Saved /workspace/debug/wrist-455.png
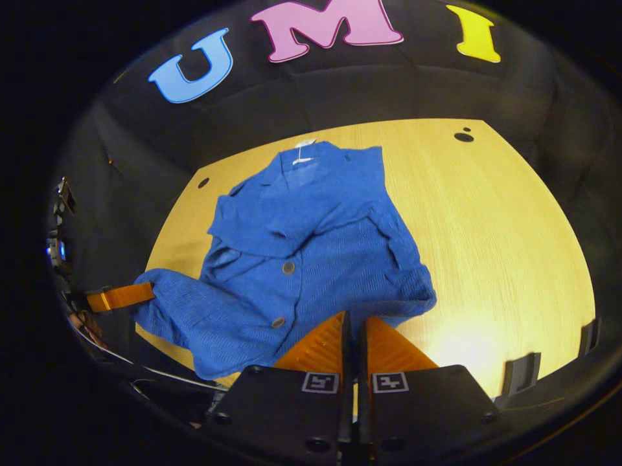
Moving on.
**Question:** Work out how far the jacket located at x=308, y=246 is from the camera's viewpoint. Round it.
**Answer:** 33 cm

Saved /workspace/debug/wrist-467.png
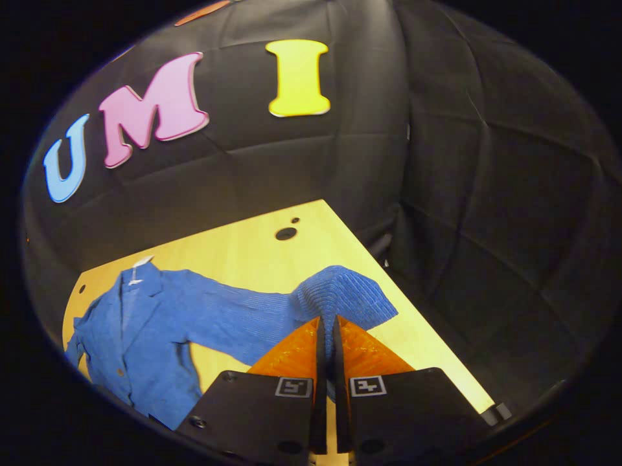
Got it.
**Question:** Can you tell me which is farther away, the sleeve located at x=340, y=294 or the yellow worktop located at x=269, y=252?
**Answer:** the yellow worktop

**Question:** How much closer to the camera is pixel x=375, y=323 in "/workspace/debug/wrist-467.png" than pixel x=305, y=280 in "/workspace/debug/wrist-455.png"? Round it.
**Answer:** 14 cm

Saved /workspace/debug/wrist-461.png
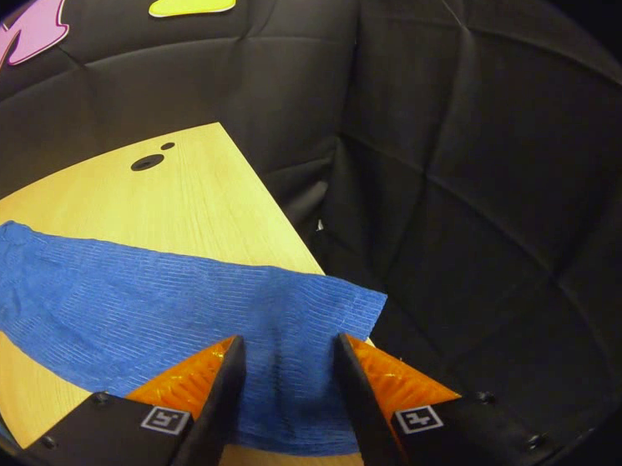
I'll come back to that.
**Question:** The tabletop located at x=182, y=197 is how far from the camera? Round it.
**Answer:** 26 cm

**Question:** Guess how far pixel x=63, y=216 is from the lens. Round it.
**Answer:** 23 cm

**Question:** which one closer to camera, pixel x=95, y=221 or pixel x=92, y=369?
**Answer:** pixel x=92, y=369

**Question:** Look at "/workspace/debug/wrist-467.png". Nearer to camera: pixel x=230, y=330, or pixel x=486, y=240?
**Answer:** pixel x=230, y=330

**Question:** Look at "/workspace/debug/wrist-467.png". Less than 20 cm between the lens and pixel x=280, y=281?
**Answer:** no

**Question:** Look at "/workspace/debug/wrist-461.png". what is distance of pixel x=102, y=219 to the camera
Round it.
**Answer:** 23 cm

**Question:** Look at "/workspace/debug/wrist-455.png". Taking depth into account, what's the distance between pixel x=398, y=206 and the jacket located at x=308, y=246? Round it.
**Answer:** 17 cm

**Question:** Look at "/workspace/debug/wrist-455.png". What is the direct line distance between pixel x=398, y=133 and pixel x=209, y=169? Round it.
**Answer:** 72 cm

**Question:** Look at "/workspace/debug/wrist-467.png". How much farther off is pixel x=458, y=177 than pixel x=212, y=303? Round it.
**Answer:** 14 cm

